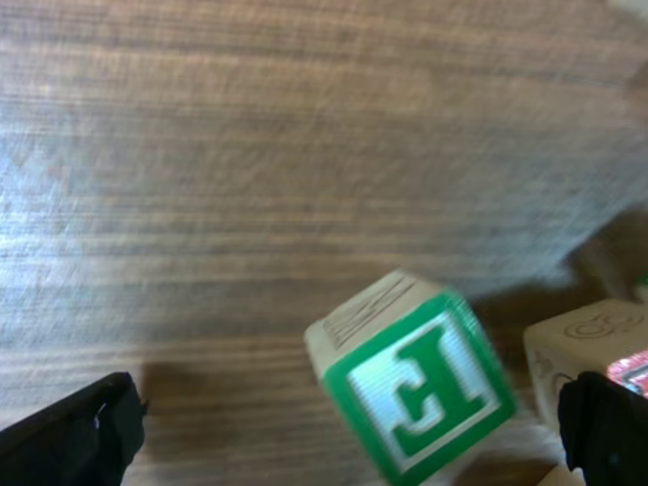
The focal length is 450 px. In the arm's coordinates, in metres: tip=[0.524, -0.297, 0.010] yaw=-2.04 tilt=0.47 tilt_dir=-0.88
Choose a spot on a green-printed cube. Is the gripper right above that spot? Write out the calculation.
Green-printed cube: at (406, 366)
Spot straight below the gripper: (352, 396)
Gap right in the picture ≈ 0.007 m
Gap up in the picture ≈ 0.010 m
Picture right, in the arm's axes = (cos(yaw), sin(yaw)) = (cos(-2.04), sin(-2.04)) = (-0.452, -0.892)
Picture up, in the arm's axes = (-sin(yaw), cos(yaw)) = (0.892, -0.452)
Move = gap right * picture right + gap up * picture up = 0.007 * (-0.452, -0.892) + 0.010 * (0.892, -0.452) = (0.006, -0.011) m
Target = tip + move = (0.524, -0.297) + (0.006, -0.011) = (0.530, -0.308) m
Length of the move = sqrt(0.006^2 + (-0.011)^2) = 0.013 m
Lined up (within 0.02 m)? 0.013 < 0.02, so yes
